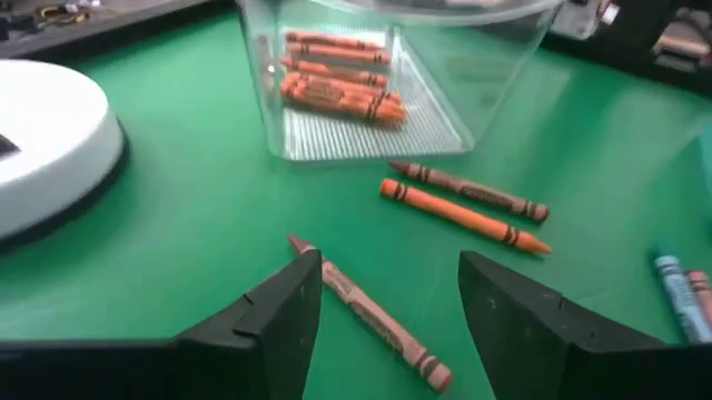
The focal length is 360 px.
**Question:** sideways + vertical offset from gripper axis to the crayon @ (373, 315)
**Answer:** Translate 0.5 centimetres to the left and 3.6 centimetres down.

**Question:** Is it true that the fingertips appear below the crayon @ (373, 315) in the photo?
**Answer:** No.

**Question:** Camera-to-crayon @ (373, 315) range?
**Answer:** 14.4 centimetres.

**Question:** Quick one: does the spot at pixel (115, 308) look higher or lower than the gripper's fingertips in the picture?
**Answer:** In the picture, the spot at pixel (115, 308) appears lower than the gripper's fingertips.

